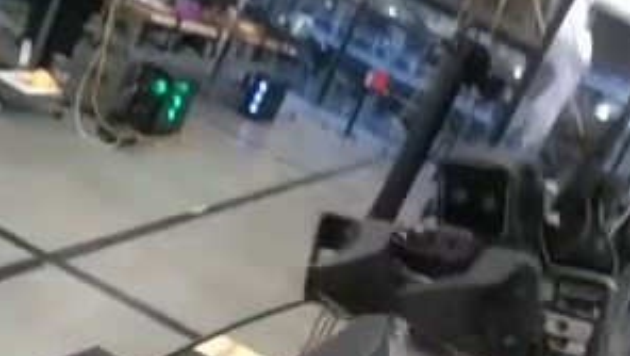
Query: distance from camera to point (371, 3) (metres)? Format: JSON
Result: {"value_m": 5.386}
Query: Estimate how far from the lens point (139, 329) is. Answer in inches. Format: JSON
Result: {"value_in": 104.6}
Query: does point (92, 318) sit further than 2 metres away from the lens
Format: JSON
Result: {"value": true}
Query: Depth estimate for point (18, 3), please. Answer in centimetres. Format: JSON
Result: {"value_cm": 487.6}
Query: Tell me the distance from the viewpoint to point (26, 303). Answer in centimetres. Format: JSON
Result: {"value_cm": 253.8}
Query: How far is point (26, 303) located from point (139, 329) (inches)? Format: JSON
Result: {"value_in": 14.8}
